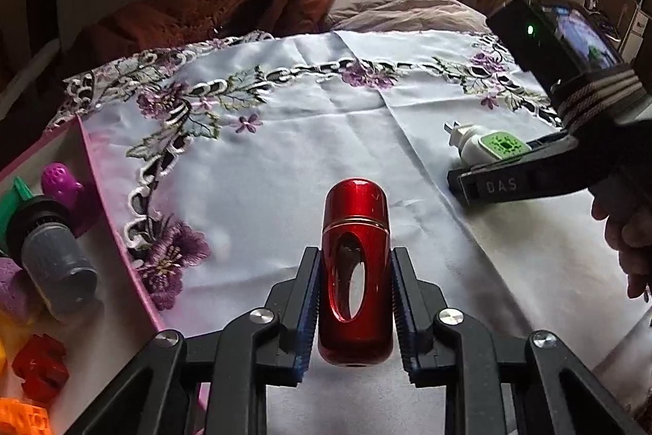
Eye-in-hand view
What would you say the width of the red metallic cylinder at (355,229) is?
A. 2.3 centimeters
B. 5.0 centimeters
A

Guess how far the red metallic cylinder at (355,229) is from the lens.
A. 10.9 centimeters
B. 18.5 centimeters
A

